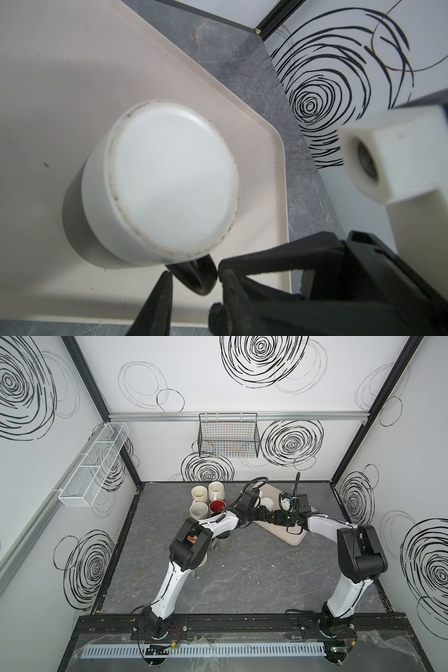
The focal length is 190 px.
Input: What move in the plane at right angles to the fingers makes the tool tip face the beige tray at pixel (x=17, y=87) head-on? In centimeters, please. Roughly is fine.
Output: left: 13 and up: 8
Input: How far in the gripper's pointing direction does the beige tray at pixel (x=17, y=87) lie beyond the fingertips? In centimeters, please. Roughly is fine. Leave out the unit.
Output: 9
